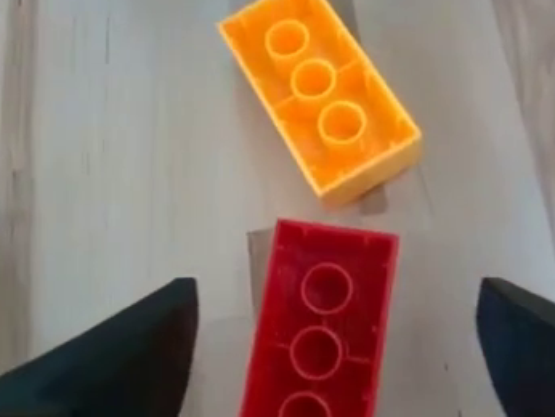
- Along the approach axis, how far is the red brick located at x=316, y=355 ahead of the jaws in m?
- About 0.008 meters
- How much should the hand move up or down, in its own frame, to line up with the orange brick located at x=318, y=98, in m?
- Up: 0.036 meters
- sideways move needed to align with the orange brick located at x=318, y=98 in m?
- Left: 0.003 meters
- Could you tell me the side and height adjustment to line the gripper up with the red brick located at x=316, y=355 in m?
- Left: 0.004 meters, down: 0.019 meters
